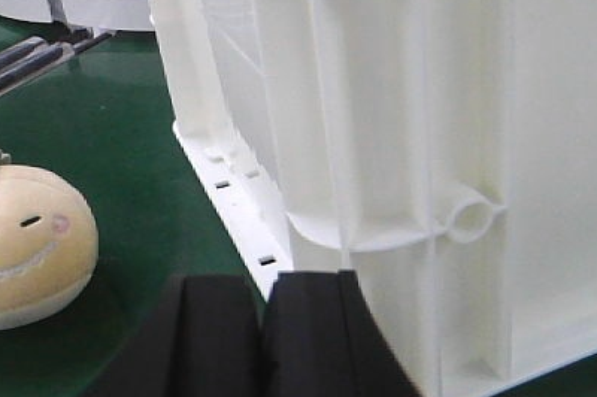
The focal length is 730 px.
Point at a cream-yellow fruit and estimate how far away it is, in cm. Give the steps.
Pixel: (0, 258)
Edges: (3, 166), (3, 327)
Size in the image = 327 - 166 = 161 px
Physical size ≈ 7.2 cm
Depth = focal length · physical size / size in the image = 730 · 7.2 / 161 = 32.6 cm
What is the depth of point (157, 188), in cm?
44.1
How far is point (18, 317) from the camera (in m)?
0.32
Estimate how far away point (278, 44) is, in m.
0.21
